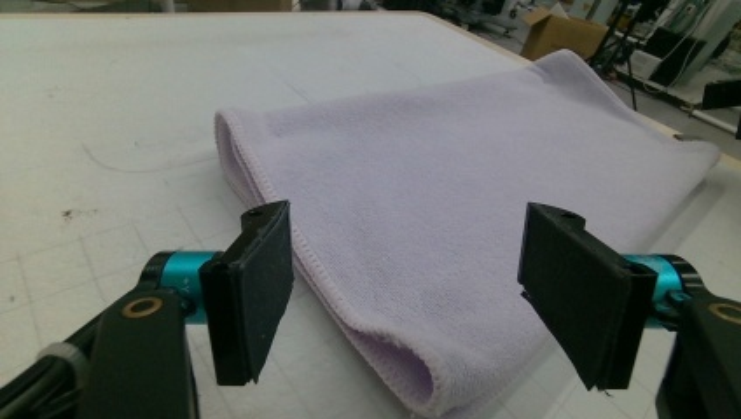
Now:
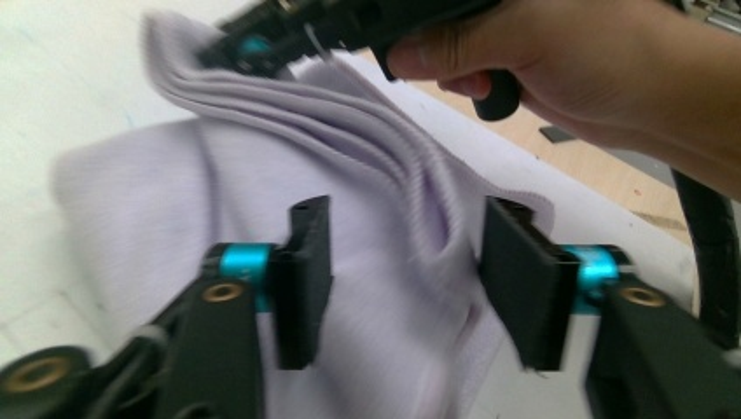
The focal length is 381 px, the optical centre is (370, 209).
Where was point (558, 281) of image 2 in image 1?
on the gripper
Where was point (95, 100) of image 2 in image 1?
[393, 65]
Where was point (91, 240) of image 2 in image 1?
[447, 107]
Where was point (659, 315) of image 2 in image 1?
on the gripper
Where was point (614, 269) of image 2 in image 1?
on the gripper
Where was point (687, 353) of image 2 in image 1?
on the gripper
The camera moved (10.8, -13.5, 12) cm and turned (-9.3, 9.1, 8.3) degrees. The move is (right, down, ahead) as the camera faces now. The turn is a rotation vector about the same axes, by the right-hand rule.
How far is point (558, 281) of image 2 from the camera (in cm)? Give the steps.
Match in image 1: it moves with the camera, so can't triangulate
Estimated depth ~ 7.3 cm
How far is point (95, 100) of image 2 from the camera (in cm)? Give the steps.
Match in image 1: (393, 65)
Lens distortion: small
Corrected for the turn = (393, 65) rotated by (9.3, -9.1, -8.3) degrees = (304, -10)
Disparity in x = 304 - 95 = 209 px
Pixels from centre = 304 - 370 = -66 px
Depth = (focal length * move right - pixels from centre * move ahead) / disparity = (381 * 10.8 - (-66) * 12) / 209 = (4114.8 - (-792)) / 209 = 4906.8 / 209 = 23.5 cm
